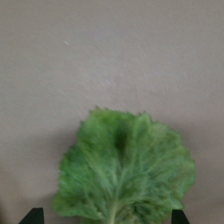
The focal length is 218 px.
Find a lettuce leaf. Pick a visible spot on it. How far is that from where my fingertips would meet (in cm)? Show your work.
Where the fingertips would meet: pixel (109, 214), depth ≈ 16.4 cm
Lettuce leaf: pixel (123, 172), depth ≈ 19.0 cm
Forward = object depth - fingertip depth = 19.0 - 16.4 = 2.6 cm
Right of the fingertips ≈ 1.0 cm
Down from the fingertips ≈ -2.8 cm
Total distance = √(forward² + right² + down²) = √(2.6² + 1.0² + (-2.8)²) = 3.9 cm
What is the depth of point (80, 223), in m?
0.20
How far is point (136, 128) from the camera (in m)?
0.19
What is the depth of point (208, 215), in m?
0.21
